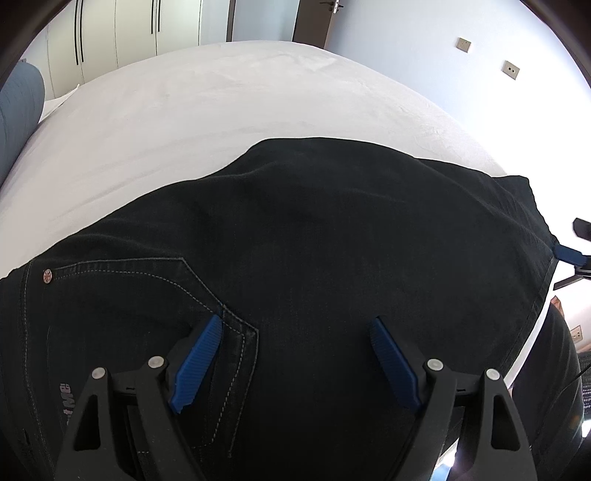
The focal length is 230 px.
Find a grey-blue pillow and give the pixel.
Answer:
(19, 111)

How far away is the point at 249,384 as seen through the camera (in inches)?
3.81

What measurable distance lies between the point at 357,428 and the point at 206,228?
0.145 metres

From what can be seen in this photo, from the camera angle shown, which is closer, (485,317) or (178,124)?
(485,317)

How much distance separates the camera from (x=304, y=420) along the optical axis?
8.9 cm

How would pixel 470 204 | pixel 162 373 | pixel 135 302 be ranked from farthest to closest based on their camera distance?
pixel 470 204 → pixel 135 302 → pixel 162 373

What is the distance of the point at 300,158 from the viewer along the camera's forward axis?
0.170m

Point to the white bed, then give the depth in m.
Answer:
[222, 111], 0.238 m

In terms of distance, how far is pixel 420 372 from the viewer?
0.065 meters

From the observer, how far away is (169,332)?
0.344ft

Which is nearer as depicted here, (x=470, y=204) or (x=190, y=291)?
(x=190, y=291)

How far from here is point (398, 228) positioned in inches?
5.83

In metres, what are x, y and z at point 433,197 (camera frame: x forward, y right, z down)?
(0.170, 0.122, -0.050)

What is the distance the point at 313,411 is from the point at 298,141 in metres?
0.204

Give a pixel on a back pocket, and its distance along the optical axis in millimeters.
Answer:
(148,296), 110 millimeters

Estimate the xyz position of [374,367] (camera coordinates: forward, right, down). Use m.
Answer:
(0.103, 0.041, 0.059)

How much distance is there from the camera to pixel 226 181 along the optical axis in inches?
5.90

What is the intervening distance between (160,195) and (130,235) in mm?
39

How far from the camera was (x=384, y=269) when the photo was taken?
0.437 ft

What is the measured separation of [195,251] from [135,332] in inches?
2.48
